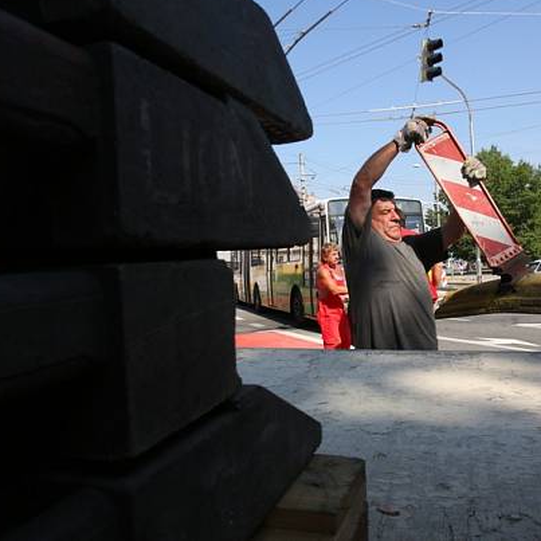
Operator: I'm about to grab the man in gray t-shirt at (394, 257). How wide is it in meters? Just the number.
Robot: 0.59
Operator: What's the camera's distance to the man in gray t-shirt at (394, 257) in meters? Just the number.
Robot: 3.83
